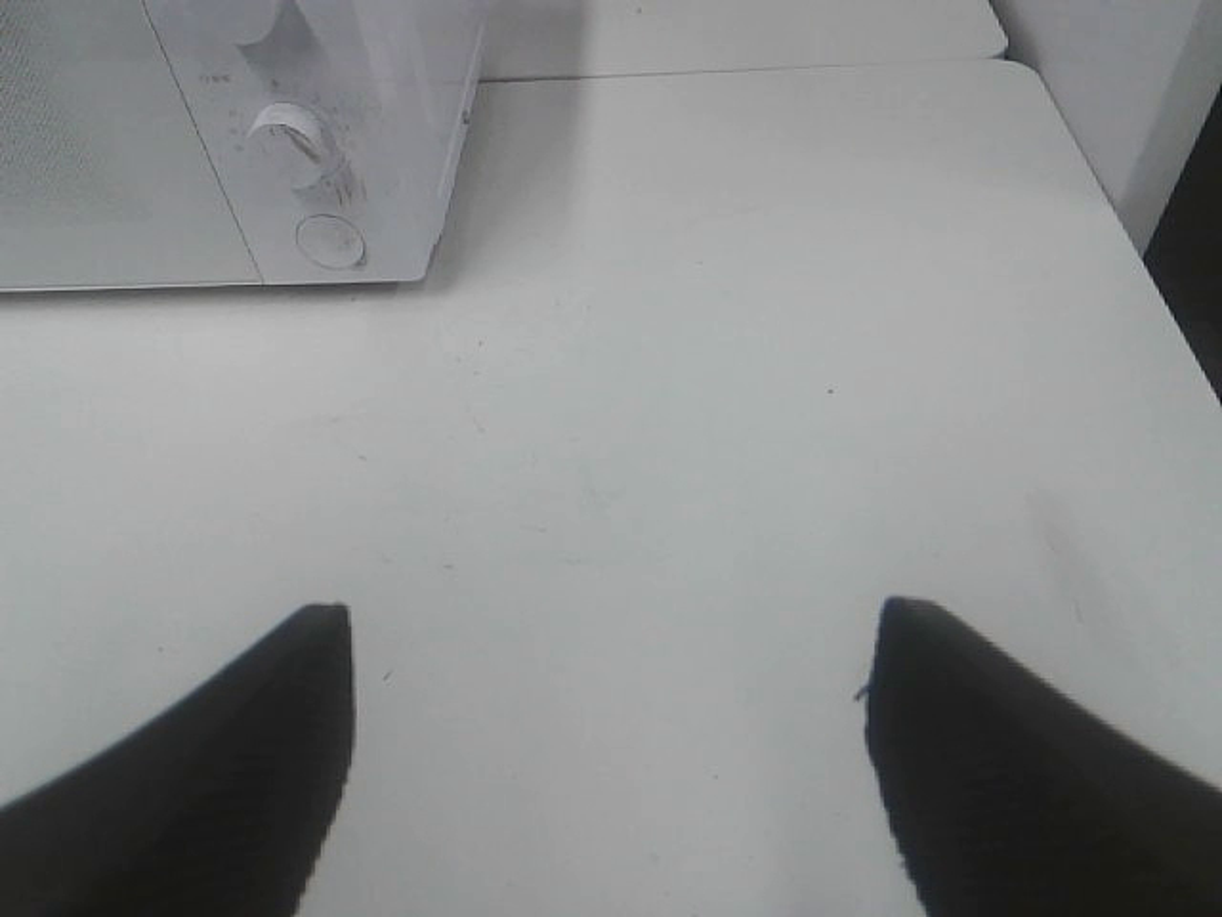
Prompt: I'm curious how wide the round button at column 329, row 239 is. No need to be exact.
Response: 4 centimetres

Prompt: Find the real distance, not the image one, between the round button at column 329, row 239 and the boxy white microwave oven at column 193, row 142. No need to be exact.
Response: 8 centimetres

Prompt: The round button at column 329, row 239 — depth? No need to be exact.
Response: 51 centimetres

